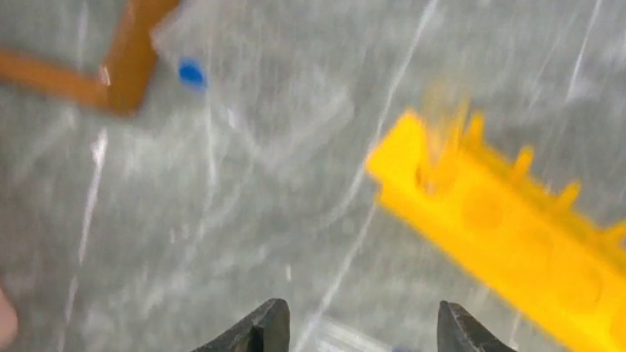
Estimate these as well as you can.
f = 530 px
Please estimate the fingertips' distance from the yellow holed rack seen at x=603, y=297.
16.8 centimeters

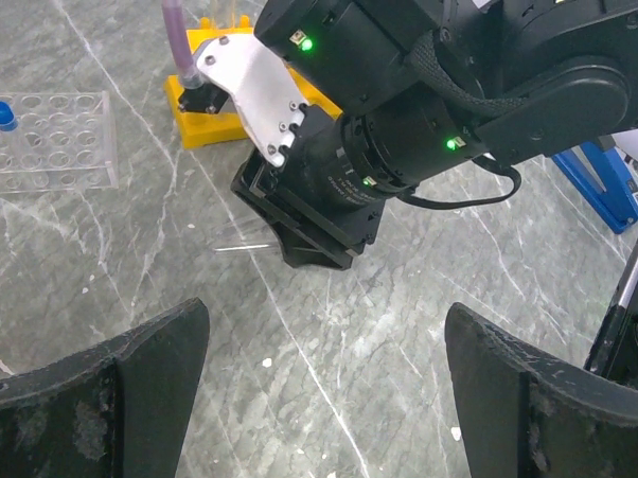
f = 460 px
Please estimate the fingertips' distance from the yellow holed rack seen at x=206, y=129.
31.3 centimeters

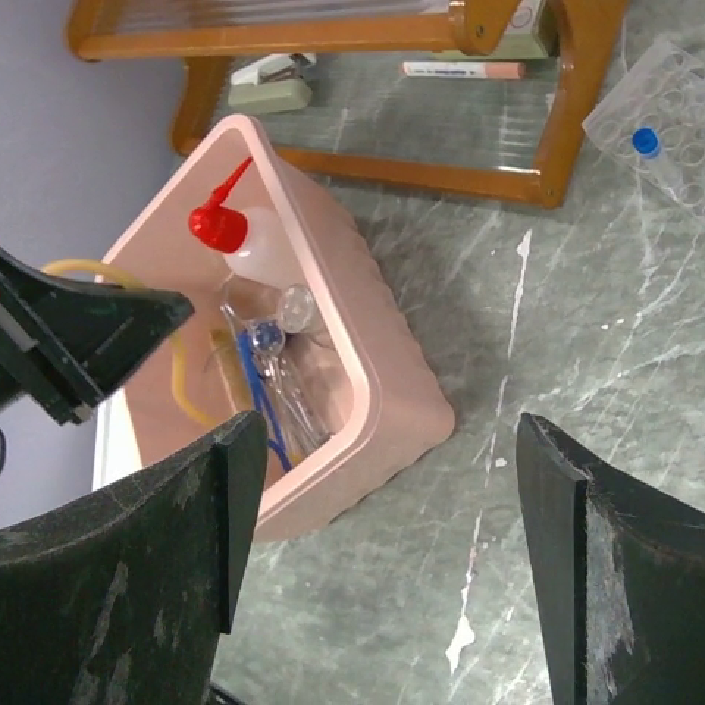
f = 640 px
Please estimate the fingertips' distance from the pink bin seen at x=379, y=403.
21.4 centimeters

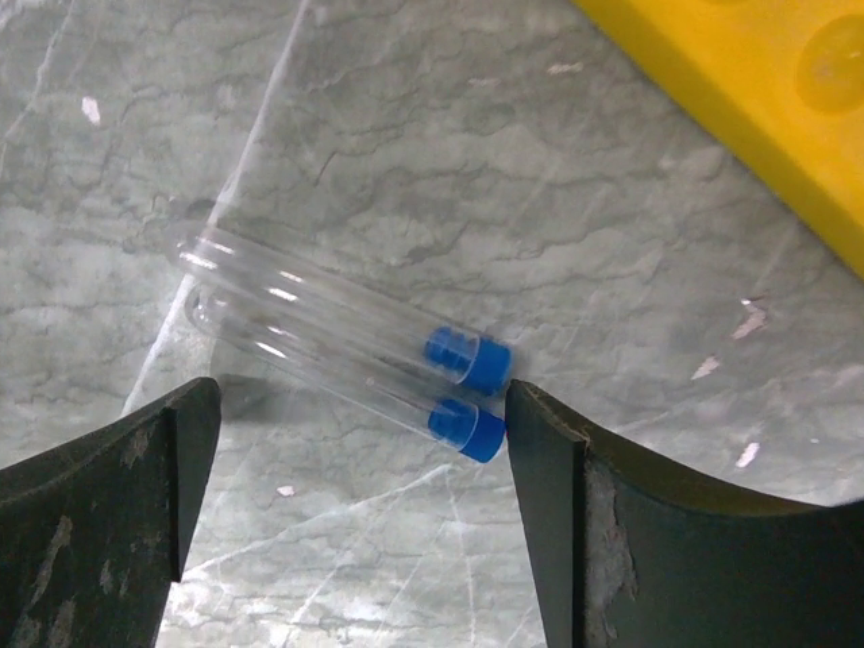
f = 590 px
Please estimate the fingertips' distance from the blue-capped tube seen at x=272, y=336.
2.7 centimeters

